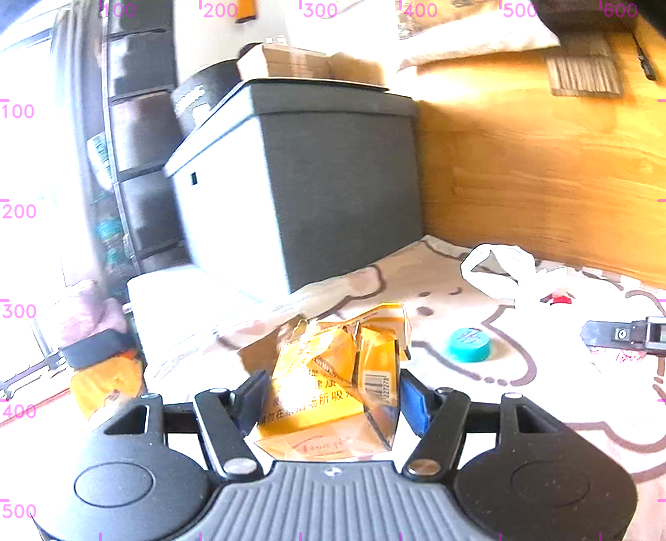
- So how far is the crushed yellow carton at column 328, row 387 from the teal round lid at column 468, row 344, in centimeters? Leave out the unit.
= 24.4
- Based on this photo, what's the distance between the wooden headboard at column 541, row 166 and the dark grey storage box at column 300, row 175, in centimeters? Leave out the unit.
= 41.4
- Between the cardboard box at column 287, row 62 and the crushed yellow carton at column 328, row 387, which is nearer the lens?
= crushed yellow carton
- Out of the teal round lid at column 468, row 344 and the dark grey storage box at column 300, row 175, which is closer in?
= teal round lid
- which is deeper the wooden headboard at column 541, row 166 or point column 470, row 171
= point column 470, row 171
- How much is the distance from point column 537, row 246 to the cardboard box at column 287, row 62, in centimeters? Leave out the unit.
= 68.8
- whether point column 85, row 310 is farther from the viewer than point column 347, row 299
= yes
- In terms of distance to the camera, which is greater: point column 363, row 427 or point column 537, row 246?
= point column 537, row 246
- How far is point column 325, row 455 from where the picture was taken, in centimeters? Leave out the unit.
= 11.5
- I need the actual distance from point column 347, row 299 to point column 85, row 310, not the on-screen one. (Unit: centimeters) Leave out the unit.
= 107.9
